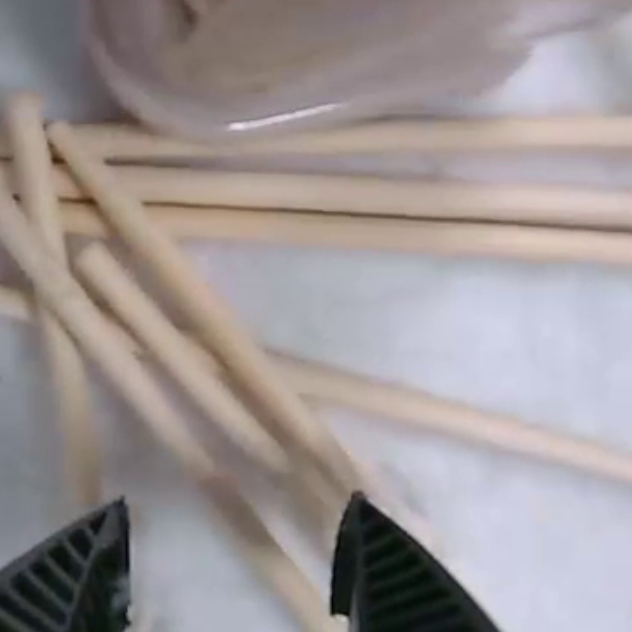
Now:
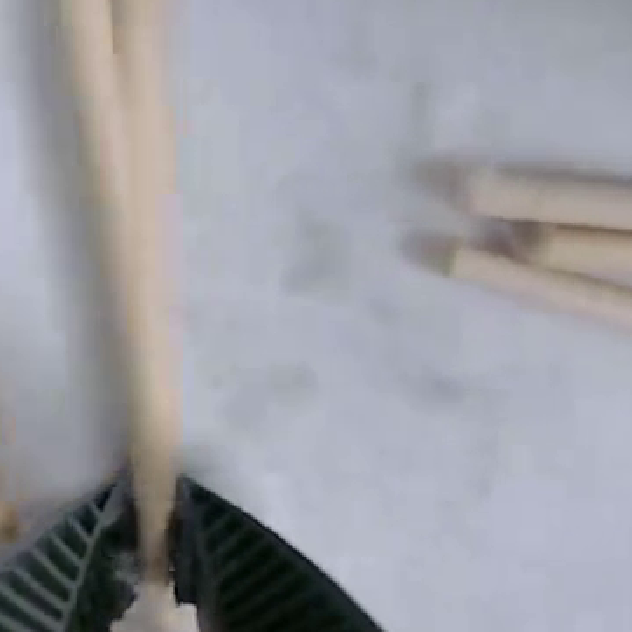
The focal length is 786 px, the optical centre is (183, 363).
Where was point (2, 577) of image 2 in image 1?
on the gripper
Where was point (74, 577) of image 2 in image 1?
on the gripper
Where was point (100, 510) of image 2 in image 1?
on the gripper
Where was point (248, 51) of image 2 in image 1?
out of view
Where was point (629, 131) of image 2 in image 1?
out of view
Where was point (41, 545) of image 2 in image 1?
on the gripper
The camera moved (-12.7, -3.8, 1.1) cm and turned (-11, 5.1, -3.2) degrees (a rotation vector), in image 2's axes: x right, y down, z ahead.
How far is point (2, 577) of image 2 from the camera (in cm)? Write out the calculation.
Same point in image 1: it moves with the camera, so can't triangulate
Depth by eye: about 10.0 cm
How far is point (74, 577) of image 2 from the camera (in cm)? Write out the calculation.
Same point in image 1: it moves with the camera, so can't triangulate
Depth by eye: about 10.5 cm
